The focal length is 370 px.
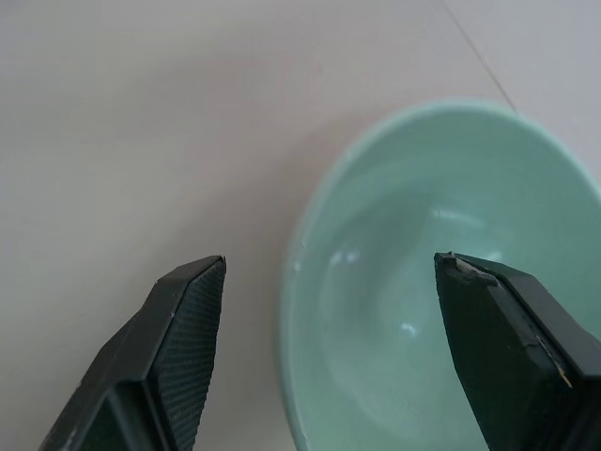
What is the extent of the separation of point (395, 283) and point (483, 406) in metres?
0.064

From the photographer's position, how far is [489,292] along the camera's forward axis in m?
0.072

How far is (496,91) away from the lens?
8.28 inches

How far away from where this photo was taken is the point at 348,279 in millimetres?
131

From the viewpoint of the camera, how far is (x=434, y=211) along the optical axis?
0.140m

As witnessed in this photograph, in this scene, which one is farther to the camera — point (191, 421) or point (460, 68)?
point (460, 68)

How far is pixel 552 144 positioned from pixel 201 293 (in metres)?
0.131

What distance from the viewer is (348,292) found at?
131 millimetres

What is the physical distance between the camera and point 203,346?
82 mm

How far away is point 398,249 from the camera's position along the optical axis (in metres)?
0.137

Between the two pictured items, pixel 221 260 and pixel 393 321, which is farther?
pixel 393 321

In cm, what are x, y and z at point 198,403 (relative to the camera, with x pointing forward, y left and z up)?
(7.8, 2.0, -3.8)

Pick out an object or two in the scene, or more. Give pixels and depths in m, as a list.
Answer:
- pale mint plastic green bowl [383, 291]: 0.135 m

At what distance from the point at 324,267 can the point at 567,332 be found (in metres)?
0.076

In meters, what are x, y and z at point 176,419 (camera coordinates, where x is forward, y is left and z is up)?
(0.064, 0.021, -0.034)

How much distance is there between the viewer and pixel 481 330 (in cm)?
7.5

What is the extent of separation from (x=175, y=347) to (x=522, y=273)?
0.069 meters
